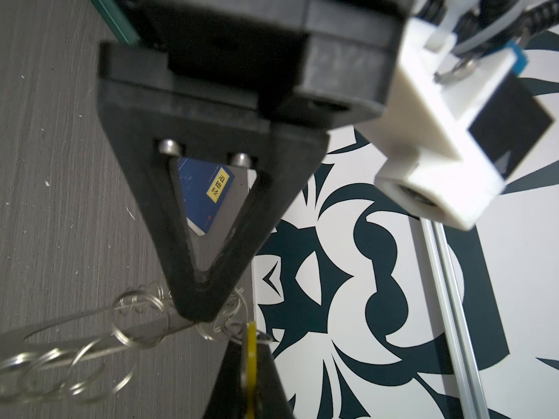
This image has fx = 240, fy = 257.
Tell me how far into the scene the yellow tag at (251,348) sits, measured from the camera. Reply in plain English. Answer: From the lens, the yellow tag at (251,348) is about 79 mm away.
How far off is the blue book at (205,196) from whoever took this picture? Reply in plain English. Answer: The depth of the blue book at (205,196) is 506 mm.
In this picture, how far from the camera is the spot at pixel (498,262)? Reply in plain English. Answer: Relative to the camera, the spot at pixel (498,262) sits at a depth of 430 mm.
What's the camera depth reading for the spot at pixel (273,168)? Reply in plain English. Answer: The distance from the camera to the spot at pixel (273,168) is 73 mm.
